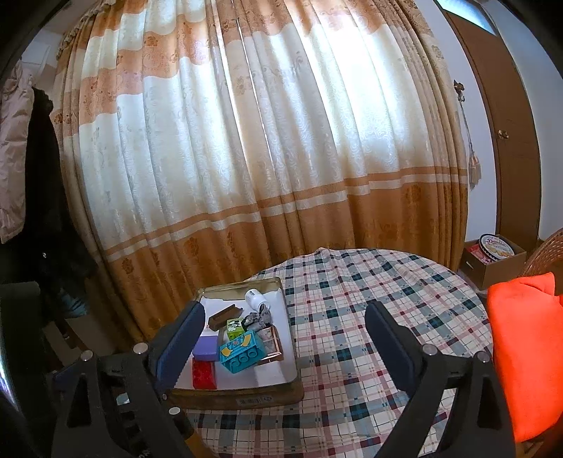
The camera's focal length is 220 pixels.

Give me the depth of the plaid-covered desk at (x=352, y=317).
Roughly 14.3 in
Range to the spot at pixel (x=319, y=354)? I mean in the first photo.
Roughly 11.9 in
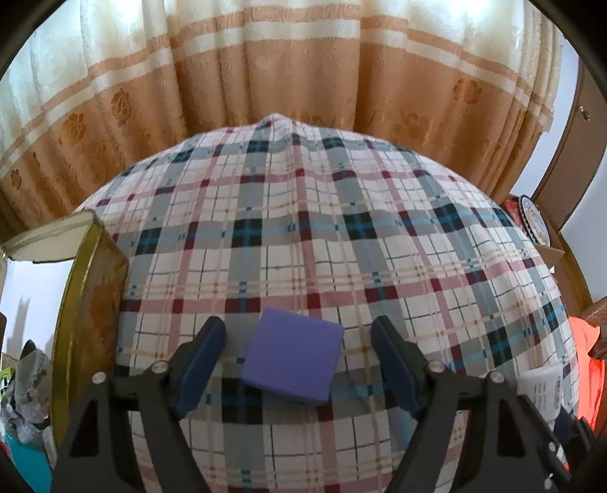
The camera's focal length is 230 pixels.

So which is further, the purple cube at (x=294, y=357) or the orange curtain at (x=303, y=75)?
The orange curtain
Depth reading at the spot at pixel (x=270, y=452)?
Roughly 3.0 in
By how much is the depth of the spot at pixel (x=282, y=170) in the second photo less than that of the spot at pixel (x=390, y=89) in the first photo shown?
17.2 in
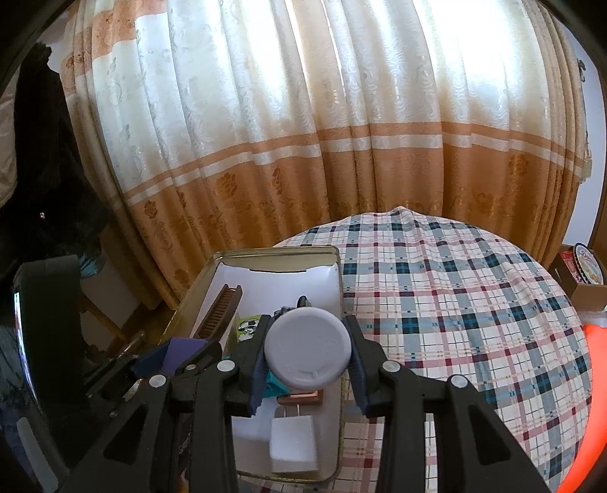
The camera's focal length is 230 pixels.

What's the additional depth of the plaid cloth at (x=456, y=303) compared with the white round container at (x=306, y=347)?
Roughly 6.6 in
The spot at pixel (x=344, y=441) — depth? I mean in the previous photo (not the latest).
Roughly 3.1 in
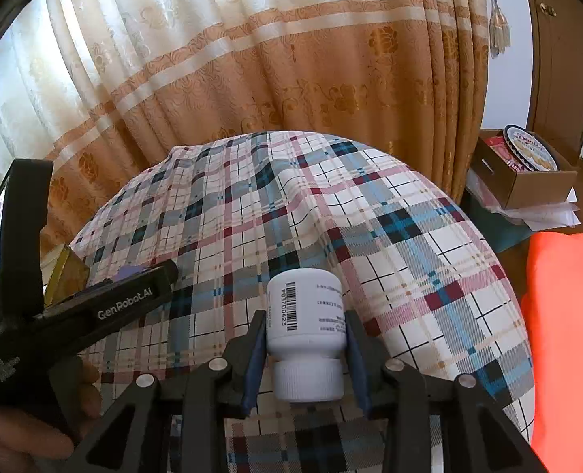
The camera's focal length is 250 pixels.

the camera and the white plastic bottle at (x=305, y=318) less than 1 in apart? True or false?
False
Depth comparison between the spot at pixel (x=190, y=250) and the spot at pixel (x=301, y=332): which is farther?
The spot at pixel (x=190, y=250)
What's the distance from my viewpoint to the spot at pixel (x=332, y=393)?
Roughly 3.2 in
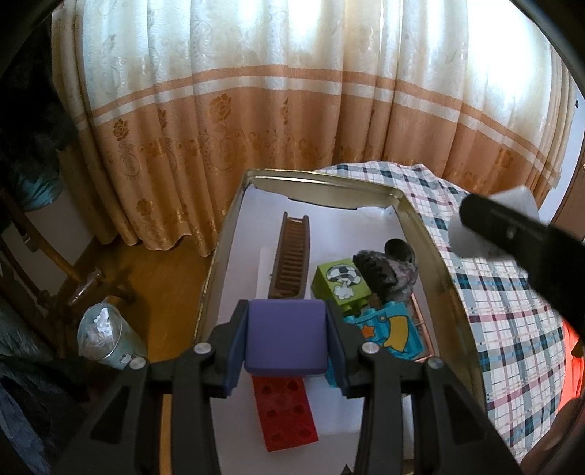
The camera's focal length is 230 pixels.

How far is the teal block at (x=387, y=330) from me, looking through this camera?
Roughly 4.9 in
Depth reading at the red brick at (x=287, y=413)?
Roughly 4.1 in
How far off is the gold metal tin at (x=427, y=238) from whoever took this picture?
Roughly 7.6 in
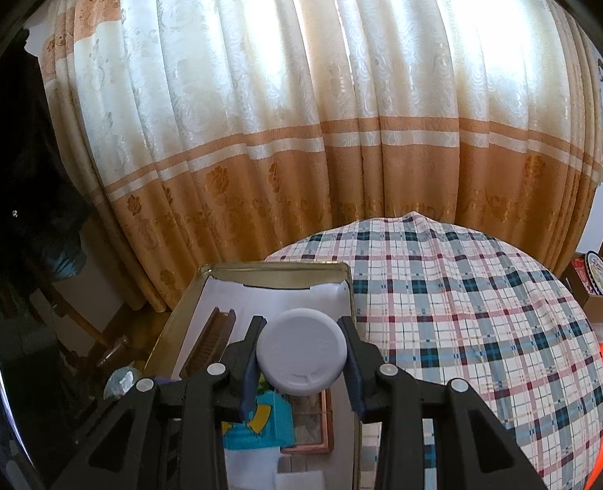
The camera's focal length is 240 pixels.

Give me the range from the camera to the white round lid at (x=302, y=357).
Roughly 3.4 in
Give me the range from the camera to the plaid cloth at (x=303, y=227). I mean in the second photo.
Roughly 6.2 in
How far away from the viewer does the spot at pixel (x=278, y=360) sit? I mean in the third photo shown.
Roughly 3.5 in
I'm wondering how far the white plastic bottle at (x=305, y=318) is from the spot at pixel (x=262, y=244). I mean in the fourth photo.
Roughly 3.6 in
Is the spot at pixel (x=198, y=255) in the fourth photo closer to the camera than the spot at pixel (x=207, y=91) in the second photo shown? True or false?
True
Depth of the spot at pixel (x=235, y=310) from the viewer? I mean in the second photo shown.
Roughly 4.8 in
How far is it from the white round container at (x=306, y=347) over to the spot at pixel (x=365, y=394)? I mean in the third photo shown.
Roughly 1.2 in
